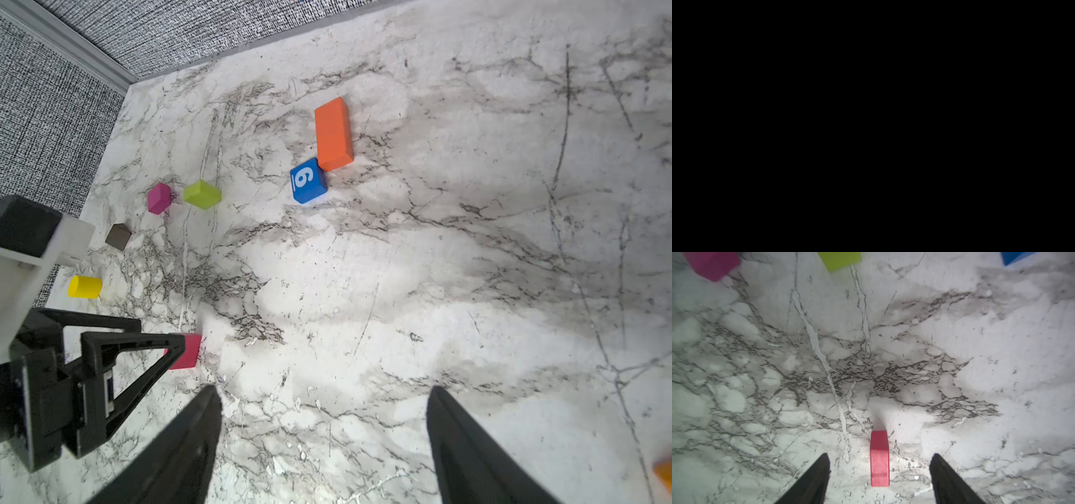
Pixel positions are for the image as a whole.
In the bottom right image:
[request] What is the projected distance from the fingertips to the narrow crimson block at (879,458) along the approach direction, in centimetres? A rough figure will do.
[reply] To be level with the narrow crimson block at (879,458), the gripper must still advance 1 centimetre.
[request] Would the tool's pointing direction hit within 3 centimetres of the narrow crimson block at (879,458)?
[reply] Yes
